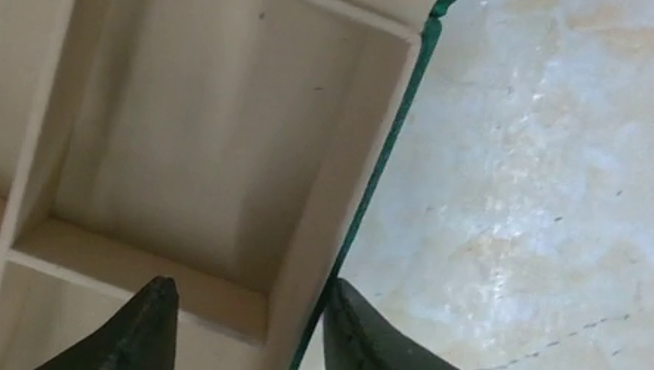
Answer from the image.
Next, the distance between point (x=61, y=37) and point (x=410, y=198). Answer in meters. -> About 0.106 m apart.
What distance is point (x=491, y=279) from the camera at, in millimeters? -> Roughly 199 mm.
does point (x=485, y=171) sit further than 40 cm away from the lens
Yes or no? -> no
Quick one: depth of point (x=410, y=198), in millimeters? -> That's 191 mm.
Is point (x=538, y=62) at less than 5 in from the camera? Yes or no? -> no
